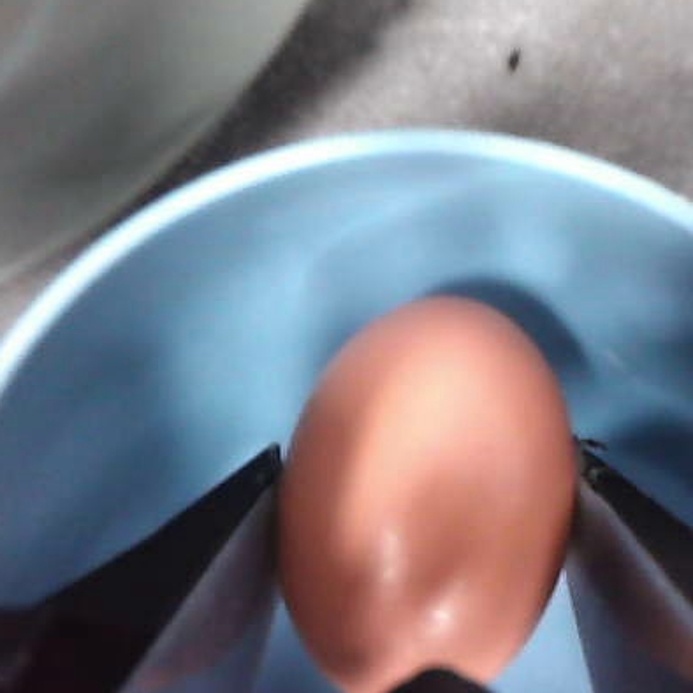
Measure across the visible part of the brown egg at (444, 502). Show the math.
True span: about 4.1 cm
Endpoints: (280, 496), (571, 507)
Apparent span = sqrt((571 - 280)^2 + (507 - 496)^2) = 291 px
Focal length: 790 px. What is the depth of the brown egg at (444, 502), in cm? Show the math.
Depth = focal length * true span / apparent span = 790 * 4.1 / 291 = 11.1 cm
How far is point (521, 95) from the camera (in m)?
0.152
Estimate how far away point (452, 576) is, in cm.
9.9
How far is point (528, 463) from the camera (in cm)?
10.6
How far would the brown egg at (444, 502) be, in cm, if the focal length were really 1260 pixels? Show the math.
Depth = focal length * true span / apparent span = 1260 * 4.1 / 291 = 17.8 cm
